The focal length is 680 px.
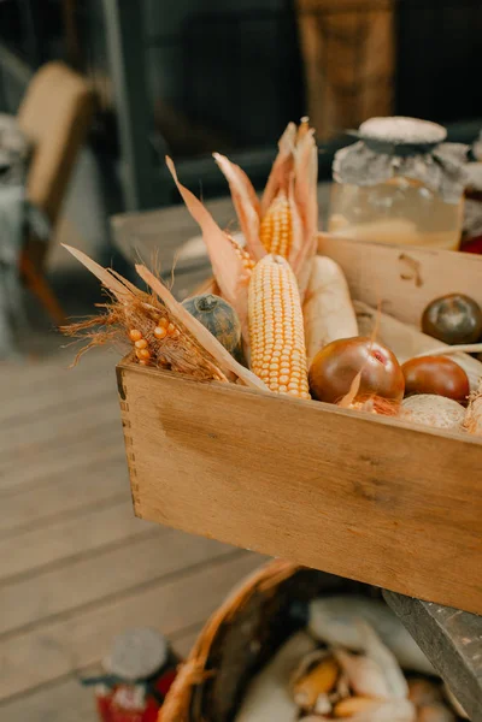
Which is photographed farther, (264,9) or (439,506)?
(264,9)

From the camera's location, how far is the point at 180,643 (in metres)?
1.46

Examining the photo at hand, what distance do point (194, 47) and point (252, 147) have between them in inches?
22.7

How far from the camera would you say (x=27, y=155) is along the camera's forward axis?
2.61m

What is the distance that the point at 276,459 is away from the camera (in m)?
0.64

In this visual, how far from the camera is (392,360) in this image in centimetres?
69

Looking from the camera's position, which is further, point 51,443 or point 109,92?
point 109,92

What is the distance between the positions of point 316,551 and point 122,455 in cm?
143

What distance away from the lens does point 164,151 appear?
9.21 feet

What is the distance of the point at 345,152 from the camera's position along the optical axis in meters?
1.02

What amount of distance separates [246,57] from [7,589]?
2.75 m

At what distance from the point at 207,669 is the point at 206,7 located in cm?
327

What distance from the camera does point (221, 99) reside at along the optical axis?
3.55m

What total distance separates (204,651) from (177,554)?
28.2 inches

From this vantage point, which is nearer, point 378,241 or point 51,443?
point 378,241

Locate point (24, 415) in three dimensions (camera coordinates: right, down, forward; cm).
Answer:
(-71, 18, 224)

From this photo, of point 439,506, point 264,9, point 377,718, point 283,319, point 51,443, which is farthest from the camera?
point 264,9

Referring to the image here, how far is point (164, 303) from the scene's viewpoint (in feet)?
2.21

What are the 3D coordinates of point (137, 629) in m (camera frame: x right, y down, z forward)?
(-0.18, 0.48, 1.20)

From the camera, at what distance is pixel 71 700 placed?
4.41 ft

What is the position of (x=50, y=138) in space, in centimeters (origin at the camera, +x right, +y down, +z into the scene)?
(-72, -84, 255)

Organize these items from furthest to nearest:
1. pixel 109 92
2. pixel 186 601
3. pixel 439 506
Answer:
pixel 109 92 → pixel 186 601 → pixel 439 506

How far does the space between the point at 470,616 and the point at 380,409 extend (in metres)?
0.21
